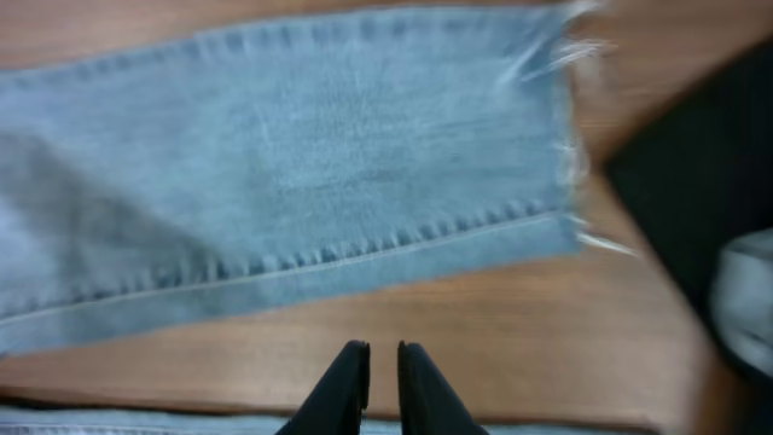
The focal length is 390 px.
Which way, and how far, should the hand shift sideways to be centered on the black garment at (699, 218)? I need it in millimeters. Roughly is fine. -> right: 158 millimetres
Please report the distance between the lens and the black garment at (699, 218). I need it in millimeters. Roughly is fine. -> 194 millimetres
